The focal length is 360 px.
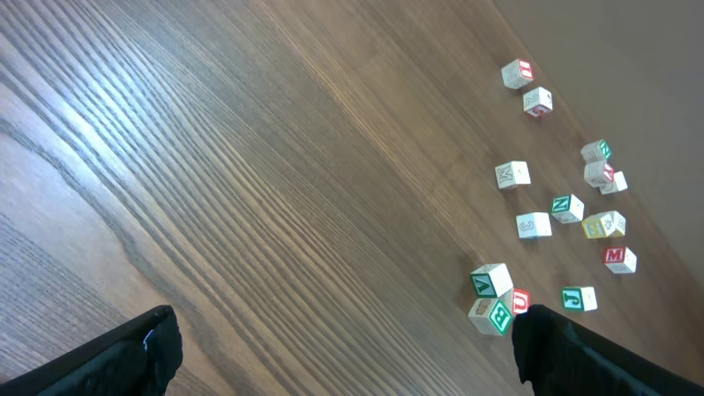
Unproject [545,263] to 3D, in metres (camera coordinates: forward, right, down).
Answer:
(0.484, 0.261, 0.088)

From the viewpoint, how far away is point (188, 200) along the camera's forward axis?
0.289 m

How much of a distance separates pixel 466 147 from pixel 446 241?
0.131 m

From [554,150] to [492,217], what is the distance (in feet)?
0.649

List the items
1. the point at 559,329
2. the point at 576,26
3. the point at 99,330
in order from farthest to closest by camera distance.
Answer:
the point at 576,26 → the point at 99,330 → the point at 559,329

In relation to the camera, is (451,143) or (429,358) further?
(451,143)

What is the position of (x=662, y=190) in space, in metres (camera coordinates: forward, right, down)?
(0.631, 0.552, -0.015)

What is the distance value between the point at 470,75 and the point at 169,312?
49.8cm

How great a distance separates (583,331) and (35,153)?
0.329m

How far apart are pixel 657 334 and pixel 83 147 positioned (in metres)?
0.812

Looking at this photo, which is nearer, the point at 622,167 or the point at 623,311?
the point at 623,311

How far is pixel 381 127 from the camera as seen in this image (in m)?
0.400

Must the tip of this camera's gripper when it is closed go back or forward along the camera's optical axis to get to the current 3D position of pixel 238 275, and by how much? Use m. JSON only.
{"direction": "forward", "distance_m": 0.200}

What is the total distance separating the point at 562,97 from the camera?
0.603 m

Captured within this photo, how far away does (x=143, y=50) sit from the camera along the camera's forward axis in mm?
298

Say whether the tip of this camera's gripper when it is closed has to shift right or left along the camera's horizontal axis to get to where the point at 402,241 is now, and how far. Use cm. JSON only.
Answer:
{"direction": "right", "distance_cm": 5.2}

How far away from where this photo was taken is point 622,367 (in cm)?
6.3

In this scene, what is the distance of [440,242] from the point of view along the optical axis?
0.405 m

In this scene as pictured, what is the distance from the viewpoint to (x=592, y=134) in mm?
622

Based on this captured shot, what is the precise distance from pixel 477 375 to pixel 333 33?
1.348ft

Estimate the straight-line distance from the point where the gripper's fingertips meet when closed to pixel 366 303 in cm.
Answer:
25.9

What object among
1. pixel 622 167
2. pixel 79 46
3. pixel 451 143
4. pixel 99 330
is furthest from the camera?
pixel 622 167

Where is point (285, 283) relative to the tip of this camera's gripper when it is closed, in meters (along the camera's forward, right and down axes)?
(0.217, -0.059, 0.040)

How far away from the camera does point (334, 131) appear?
37.0 cm

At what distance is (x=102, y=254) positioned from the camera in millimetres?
254

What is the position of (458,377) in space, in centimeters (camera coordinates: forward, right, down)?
(37.6, 11.1, 19.0)

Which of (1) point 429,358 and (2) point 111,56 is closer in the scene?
(2) point 111,56
